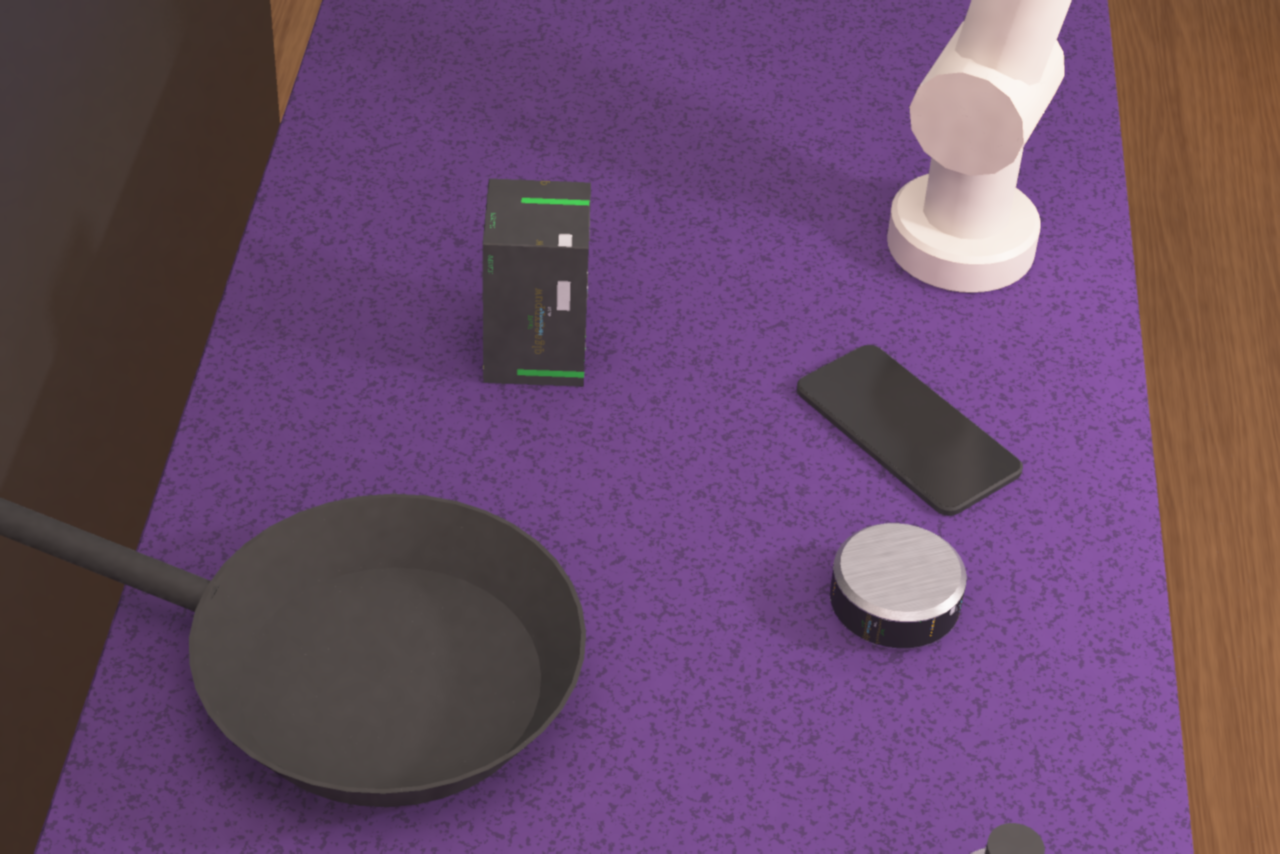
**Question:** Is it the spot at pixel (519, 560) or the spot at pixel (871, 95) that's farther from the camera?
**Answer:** I'd go with the spot at pixel (871, 95).

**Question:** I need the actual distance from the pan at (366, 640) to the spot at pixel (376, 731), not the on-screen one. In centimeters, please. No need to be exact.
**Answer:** The distance is about 7 centimetres.

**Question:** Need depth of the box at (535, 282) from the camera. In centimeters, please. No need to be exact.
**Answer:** About 158 centimetres from the camera.

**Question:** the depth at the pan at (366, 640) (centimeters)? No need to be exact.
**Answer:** Maybe 147 centimetres.

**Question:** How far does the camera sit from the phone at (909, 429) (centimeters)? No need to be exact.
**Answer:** It's roughly 162 centimetres from the lens.

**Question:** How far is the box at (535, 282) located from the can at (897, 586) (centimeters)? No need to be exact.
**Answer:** 32 centimetres

